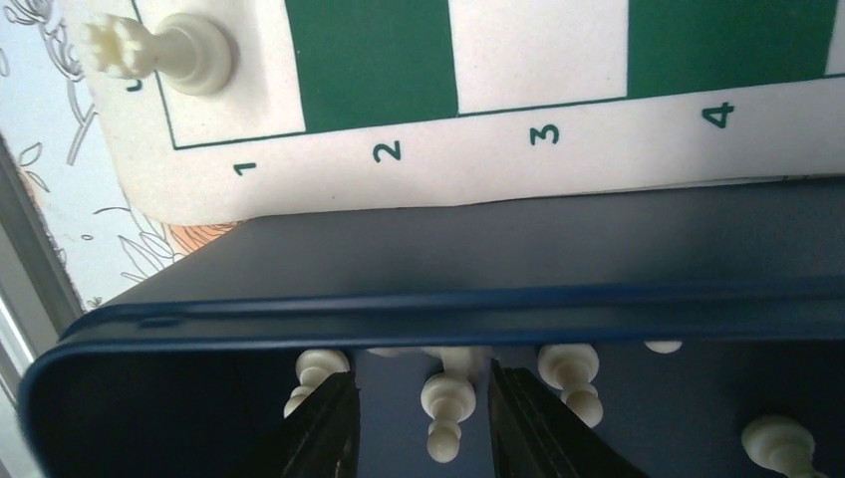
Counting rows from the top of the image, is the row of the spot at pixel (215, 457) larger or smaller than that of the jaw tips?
larger

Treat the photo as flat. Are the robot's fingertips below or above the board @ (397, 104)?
below

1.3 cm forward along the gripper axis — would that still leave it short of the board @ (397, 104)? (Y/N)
Y

